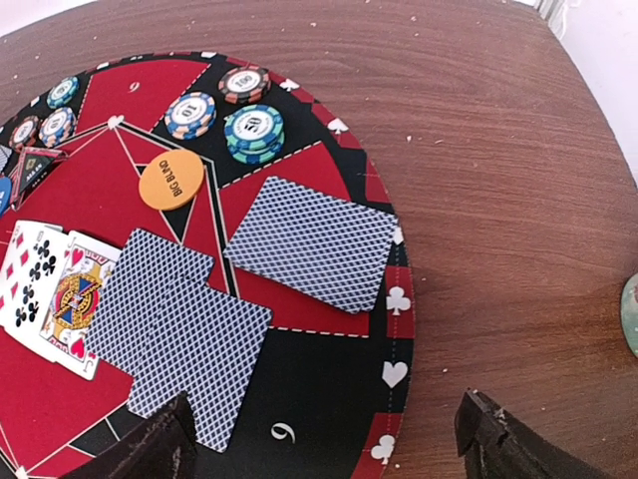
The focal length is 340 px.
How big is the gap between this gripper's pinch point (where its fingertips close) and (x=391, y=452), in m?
0.093

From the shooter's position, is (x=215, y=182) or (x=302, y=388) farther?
(x=215, y=182)

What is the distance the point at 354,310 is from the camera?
18.0 cm

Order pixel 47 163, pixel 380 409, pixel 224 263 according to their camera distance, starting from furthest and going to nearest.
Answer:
pixel 47 163 > pixel 224 263 > pixel 380 409

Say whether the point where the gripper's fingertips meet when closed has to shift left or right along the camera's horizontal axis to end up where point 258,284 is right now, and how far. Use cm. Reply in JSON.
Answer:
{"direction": "left", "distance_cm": 3.9}

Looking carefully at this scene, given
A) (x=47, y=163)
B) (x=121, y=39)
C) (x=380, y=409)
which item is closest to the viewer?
(x=380, y=409)

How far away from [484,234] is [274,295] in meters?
0.140

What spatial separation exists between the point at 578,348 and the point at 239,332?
219 mm

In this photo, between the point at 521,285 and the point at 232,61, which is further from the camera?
the point at 232,61

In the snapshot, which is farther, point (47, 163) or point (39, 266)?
point (47, 163)

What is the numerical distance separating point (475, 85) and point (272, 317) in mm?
263

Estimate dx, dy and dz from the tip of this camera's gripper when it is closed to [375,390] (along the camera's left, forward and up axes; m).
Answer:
(-0.026, 0.074, -0.027)

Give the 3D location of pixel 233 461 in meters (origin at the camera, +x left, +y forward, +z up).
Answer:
(0.048, 0.148, -0.119)

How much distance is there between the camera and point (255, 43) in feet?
0.933

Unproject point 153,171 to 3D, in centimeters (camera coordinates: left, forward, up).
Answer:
(12.0, 21.5, 4.6)

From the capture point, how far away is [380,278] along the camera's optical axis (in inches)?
7.51

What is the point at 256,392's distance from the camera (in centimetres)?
16.4

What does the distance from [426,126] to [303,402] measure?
210 mm

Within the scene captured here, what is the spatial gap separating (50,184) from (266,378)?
0.774 ft

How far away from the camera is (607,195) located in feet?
0.742

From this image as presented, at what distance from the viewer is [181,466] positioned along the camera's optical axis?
77 mm

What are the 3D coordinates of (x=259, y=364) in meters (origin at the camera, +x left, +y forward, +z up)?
(0.034, 0.171, -0.069)

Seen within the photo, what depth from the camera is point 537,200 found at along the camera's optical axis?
0.722ft

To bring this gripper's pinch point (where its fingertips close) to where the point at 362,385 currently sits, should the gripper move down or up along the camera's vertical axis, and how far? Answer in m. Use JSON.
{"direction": "down", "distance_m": 0.025}

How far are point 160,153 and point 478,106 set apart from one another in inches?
10.26

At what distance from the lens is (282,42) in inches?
11.24

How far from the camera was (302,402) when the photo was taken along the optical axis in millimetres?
163
